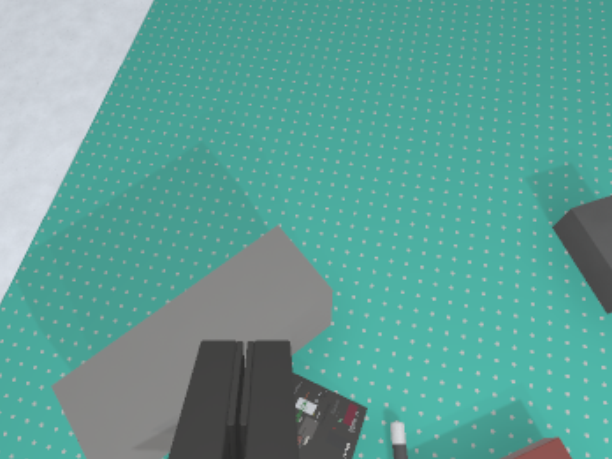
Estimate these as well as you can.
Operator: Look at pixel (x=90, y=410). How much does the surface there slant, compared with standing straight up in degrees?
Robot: 90 degrees.
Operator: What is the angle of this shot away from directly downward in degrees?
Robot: 25 degrees.
